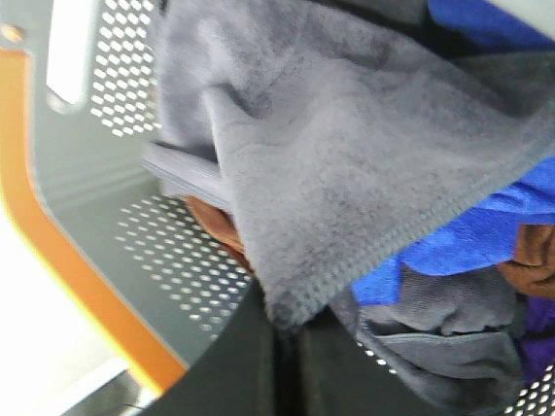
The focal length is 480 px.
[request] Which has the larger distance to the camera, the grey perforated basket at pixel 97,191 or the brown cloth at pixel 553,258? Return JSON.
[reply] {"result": "grey perforated basket"}
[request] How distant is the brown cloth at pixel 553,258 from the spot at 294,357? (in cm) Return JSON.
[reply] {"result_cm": 24.5}
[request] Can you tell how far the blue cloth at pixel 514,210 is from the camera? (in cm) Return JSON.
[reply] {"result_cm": 27.1}
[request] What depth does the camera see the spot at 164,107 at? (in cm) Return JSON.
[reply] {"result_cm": 30.5}
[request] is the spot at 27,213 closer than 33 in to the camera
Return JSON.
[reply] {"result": true}
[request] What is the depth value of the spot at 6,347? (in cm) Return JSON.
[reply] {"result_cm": 33.8}
